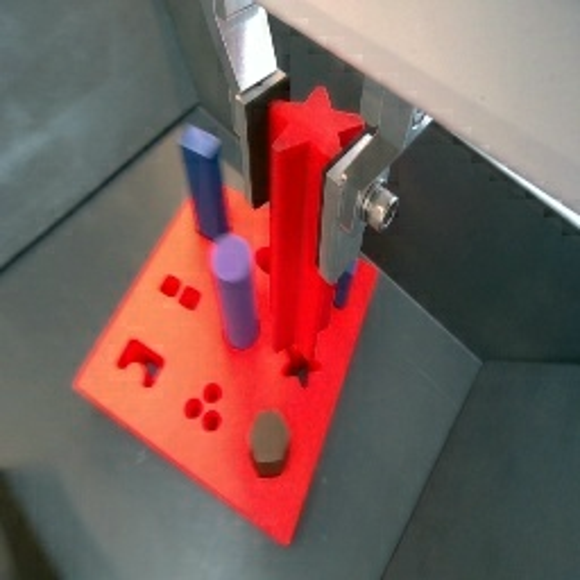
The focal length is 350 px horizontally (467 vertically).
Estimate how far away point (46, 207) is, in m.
0.45
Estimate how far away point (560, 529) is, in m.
0.27
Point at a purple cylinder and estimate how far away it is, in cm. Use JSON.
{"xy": [232, 263], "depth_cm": 27.3}
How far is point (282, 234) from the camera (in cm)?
14.4
